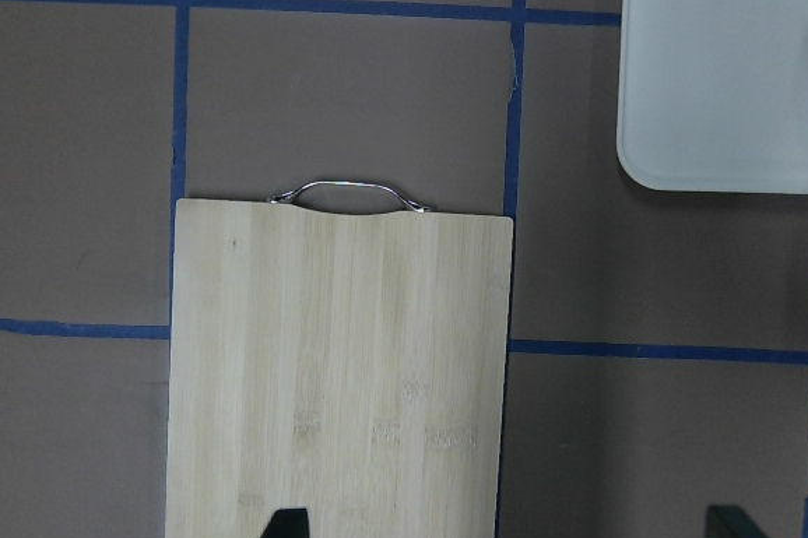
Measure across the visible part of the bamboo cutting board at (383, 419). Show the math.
Physical size: about 24.3 cm
Edges: (170, 409), (501, 425)
Size in pixels = sqrt((501 - 170)^2 + (425 - 409)^2) = 331 px
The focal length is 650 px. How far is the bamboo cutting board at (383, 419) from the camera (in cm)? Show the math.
Distance from the camera = focal length * physical size / size in pixels = 650 * 24.3 / 331 = 47.7 cm
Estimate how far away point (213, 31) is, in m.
0.467
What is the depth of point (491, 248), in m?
0.470
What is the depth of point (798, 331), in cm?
48.0
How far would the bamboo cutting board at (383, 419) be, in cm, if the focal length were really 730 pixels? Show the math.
Distance from the camera = focal length * physical size / size in pixels = 730 * 24.3 / 331 = 53.6 cm
